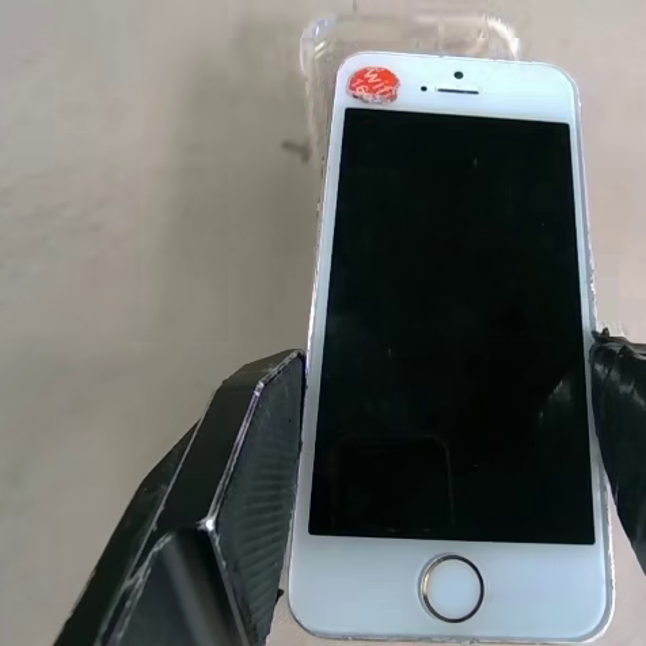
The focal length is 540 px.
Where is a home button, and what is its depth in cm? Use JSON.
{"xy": [451, 586], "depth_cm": 8.8}
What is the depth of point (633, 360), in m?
0.083
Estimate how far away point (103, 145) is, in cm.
13.7
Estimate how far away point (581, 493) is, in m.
0.093
